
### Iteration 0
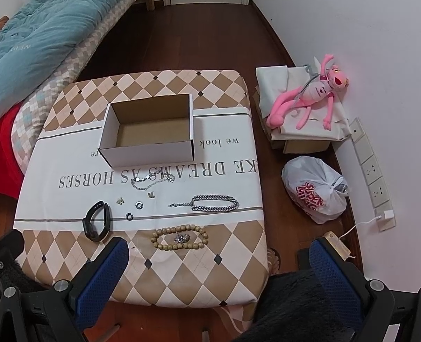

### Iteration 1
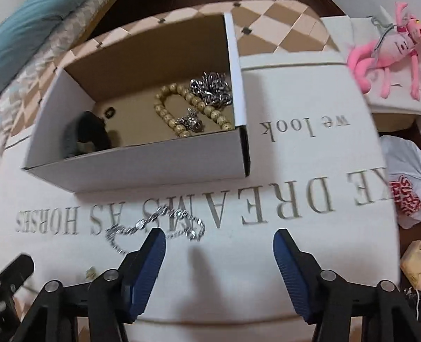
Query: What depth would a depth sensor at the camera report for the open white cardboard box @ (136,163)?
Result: ~128 millimetres
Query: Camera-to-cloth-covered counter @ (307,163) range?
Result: ~158 millimetres
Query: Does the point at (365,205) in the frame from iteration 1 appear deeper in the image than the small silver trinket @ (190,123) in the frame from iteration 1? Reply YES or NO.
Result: NO
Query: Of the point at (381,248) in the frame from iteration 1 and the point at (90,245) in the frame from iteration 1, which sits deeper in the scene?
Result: the point at (90,245) in the frame from iteration 1
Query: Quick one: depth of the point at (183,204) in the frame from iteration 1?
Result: ~167 millimetres
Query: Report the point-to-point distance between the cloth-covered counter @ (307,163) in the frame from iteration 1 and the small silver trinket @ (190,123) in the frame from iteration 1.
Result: ~103 millimetres
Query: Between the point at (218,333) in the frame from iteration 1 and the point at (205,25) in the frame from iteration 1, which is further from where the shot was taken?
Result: the point at (205,25) in the frame from iteration 1
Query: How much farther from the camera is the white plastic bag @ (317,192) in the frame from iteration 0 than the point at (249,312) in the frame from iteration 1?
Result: 549 millimetres
